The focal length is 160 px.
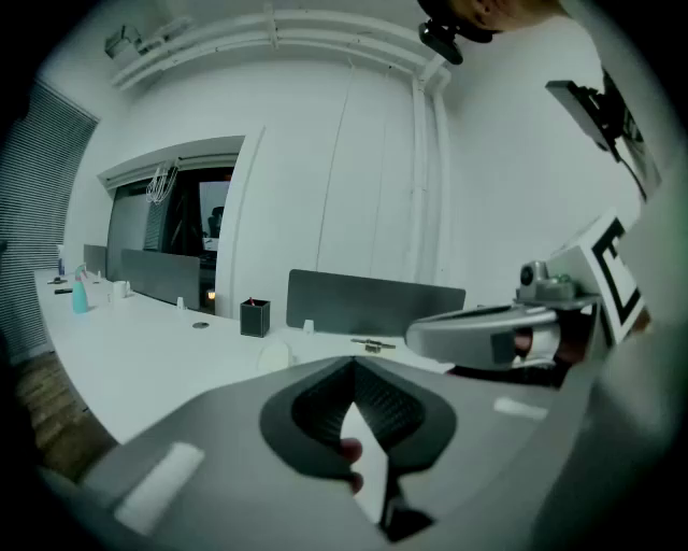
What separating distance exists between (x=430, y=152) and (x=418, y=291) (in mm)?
1020

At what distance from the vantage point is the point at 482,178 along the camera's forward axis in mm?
723

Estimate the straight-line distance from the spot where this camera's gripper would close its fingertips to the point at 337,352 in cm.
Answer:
42.7

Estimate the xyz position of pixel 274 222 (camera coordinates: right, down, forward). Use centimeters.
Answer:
(-37.5, -27.2, 78.2)

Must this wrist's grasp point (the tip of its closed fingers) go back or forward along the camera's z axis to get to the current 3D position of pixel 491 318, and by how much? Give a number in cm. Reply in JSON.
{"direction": "back", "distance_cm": 3.8}

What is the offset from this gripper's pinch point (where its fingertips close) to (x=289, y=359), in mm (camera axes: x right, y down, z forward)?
(-142, 149, 235)

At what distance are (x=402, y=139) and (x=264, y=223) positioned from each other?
1.040m

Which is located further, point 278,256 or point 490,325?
point 278,256

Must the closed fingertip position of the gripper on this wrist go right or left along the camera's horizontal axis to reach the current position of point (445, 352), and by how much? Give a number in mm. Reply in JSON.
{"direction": "right", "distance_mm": 55}

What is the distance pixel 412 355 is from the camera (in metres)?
0.498

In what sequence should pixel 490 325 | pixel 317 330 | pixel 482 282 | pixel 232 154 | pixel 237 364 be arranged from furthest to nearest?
pixel 232 154
pixel 482 282
pixel 317 330
pixel 237 364
pixel 490 325

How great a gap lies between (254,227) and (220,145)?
0.689 m

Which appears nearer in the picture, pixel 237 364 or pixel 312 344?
pixel 237 364

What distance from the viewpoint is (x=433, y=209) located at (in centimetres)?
92.7

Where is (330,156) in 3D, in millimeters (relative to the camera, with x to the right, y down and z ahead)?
(-93, -679, 812)

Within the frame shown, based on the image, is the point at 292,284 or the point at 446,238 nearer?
the point at 292,284

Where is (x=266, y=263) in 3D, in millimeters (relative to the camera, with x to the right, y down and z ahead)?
(-416, -58, 785)

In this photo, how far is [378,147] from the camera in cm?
85.8

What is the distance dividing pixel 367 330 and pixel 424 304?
0.861ft

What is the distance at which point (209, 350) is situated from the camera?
0.351 meters

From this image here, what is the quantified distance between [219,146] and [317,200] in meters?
0.820

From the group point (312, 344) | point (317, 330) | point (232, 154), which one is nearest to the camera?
point (312, 344)

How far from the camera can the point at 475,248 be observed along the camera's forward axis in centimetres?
78.0

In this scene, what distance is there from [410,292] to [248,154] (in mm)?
1101

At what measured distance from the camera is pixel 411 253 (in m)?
0.843

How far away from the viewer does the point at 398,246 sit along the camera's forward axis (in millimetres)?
909

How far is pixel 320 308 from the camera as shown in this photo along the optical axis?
597 millimetres
